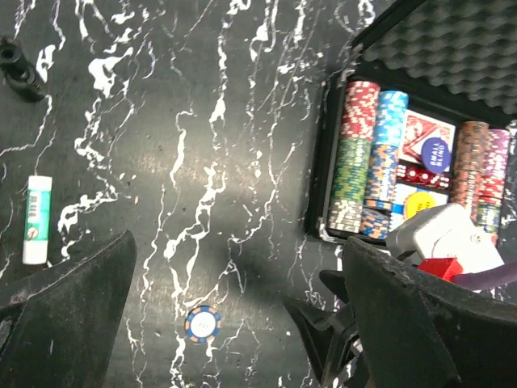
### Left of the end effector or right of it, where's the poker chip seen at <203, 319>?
Relative to the end effector, the poker chip seen at <203, 319> falls on the left.

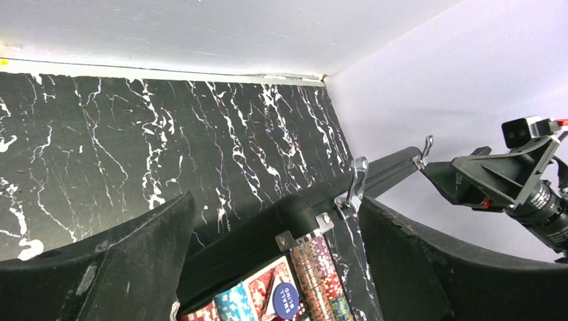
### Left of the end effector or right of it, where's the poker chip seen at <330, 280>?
Relative to the end effector, the poker chip seen at <330, 280> falls on the right.

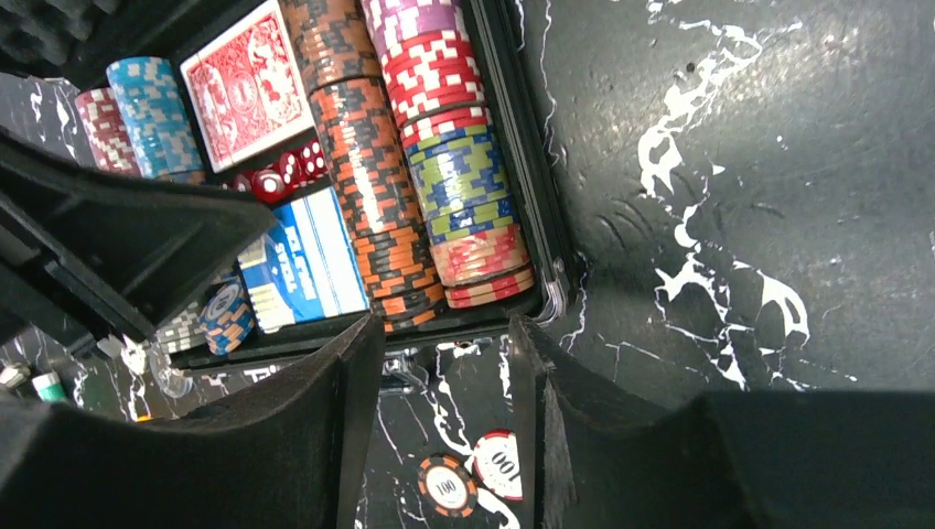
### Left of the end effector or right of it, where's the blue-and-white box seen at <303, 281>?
Relative to the end effector, the blue-and-white box falls on the left.

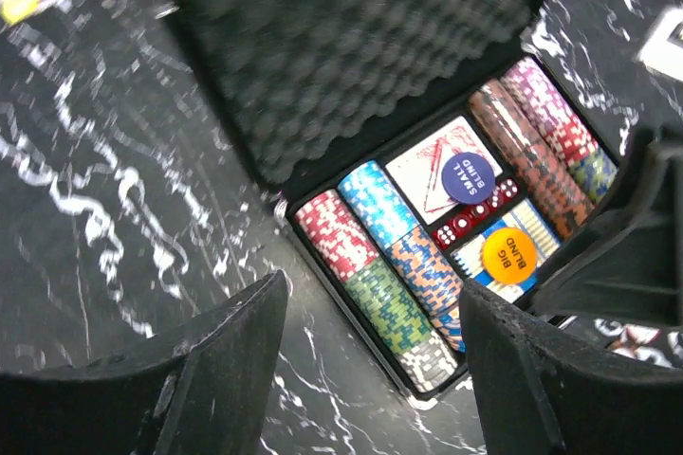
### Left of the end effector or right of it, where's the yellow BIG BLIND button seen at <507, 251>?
Relative to the end effector, the yellow BIG BLIND button seen at <507, 251> falls on the right.

